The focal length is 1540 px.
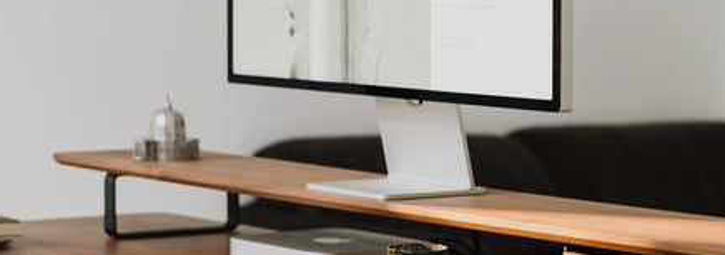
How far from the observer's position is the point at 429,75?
6.47 feet

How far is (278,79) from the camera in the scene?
7.55 ft

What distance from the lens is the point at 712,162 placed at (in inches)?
188

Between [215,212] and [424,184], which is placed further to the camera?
[215,212]

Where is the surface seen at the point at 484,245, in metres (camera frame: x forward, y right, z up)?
(3.74, 0.30, -0.29)

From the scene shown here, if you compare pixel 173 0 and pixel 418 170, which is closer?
pixel 418 170

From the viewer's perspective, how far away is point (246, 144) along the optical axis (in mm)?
4012

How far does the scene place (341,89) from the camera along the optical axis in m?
2.15

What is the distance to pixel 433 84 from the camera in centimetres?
197

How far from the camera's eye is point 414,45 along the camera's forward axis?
2.00 meters

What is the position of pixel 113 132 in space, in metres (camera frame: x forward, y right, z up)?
(3.79, -0.62, -0.01)

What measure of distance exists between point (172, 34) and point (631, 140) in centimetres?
149

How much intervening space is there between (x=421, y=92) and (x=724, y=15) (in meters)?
3.33

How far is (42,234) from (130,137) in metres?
1.38

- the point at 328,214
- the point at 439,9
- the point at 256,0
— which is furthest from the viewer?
the point at 328,214

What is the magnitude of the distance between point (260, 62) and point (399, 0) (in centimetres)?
38

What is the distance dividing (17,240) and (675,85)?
3076 millimetres

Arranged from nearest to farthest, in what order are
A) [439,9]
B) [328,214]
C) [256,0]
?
[439,9], [256,0], [328,214]

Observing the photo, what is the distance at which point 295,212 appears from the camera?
3644 mm

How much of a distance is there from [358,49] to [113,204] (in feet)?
1.84

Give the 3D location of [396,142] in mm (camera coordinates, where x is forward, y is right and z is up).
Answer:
(2112, 47, -21)

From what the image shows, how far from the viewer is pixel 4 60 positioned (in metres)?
3.61

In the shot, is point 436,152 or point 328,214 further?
point 328,214
